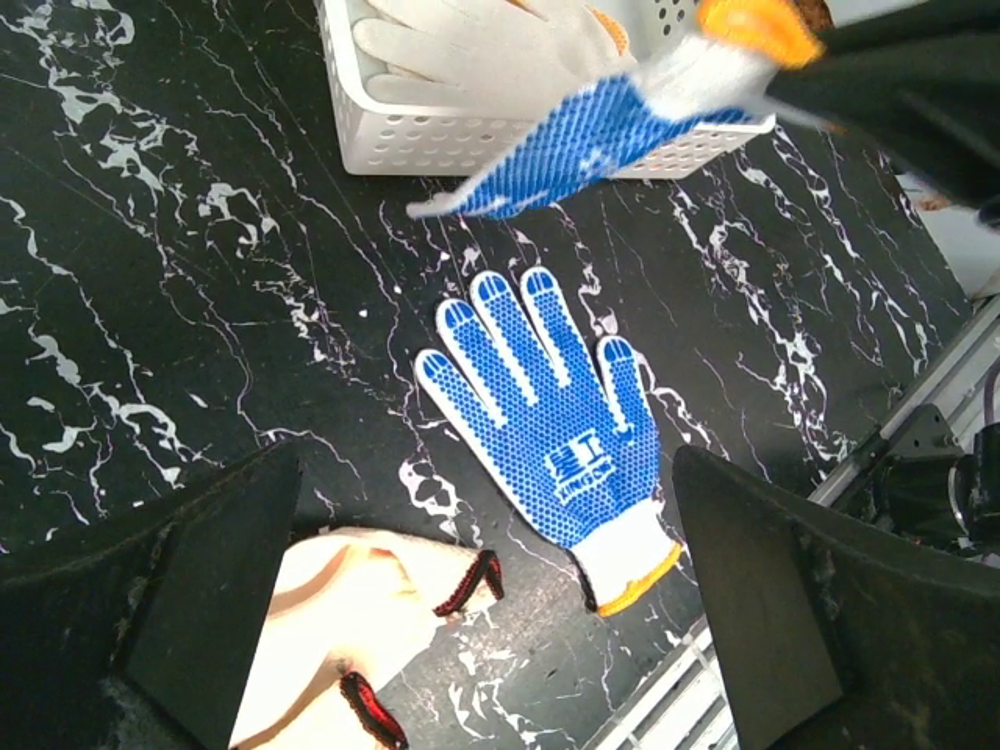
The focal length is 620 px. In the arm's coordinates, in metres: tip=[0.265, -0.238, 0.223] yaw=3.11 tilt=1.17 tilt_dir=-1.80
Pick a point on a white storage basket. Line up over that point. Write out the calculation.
White storage basket: at (386, 139)
Going straight down, the gripper lands at: (331, 502)
Error right in the picture ≈ 0.007 m
Error up in the picture ≈ 0.195 m
Picture right, in the arm's axes = (cos(yaw), sin(yaw)) = (cos(3.11), sin(3.11)) = (-1.000, 0.032)
Picture up, in the arm's axes = (-sin(yaw), cos(yaw)) = (-0.032, -1.000)
Move = error right · picture right + error up · picture up = 0.007 · (-1.000, 0.032) + 0.195 · (-0.032, -1.000) = (-0.013, -0.195) m
Target = tip + move = (0.265, -0.238) + (-0.013, -0.195) = (0.252, -0.433) m
Distance to move = √((-0.013)² + (-0.195)²) = 0.195 m
Lined up before the move (within 0.02 m)? 0.195 ≥ 0.02, so no
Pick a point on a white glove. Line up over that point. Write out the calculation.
White glove: at (491, 58)
Going straight down, the gripper lands at: (331, 502)
Error right in the picture ≈ 0.082 m
Error up in the picture ≈ 0.300 m
Picture right, in the arm's axes = (cos(yaw), sin(yaw)) = (cos(3.11), sin(3.11)) = (-1.000, 0.032)
Picture up, in the arm's axes = (-sin(yaw), cos(yaw)) = (-0.032, -1.000)
Move = error right · picture right + error up · picture up = 0.082 · (-1.000, 0.032) + 0.300 · (-0.032, -1.000) = (-0.092, -0.297) m
Target = tip + move = (0.265, -0.238) + (-0.092, -0.297) = (0.173, -0.535) m
Distance to move = √((-0.092)² + (-0.297)²) = 0.311 m
Lined up before the move (within 0.02 m)? 0.311 ≥ 0.02, so no
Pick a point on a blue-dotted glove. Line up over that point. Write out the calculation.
Blue-dotted glove: at (567, 444)
Going straight down, the gripper lands at: (331, 502)
Error right in the picture ≈ 0.142 m
Error up in the picture ≈ 0.039 m
Picture right, in the arm's axes = (cos(yaw), sin(yaw)) = (cos(3.11), sin(3.11)) = (-1.000, 0.032)
Picture up, in the arm's axes = (-sin(yaw), cos(yaw)) = (-0.032, -1.000)
Move = error right · picture right + error up · picture up = 0.142 · (-1.000, 0.032) + 0.039 · (-0.032, -1.000) = (-0.143, -0.034) m
Target = tip + move = (0.265, -0.238) + (-0.143, -0.034) = (0.122, -0.272) m
Distance to move = √((-0.143)² + (-0.034)²) = 0.147 m
Lined up before the move (within 0.02 m)? 0.147 ≥ 0.02, so no
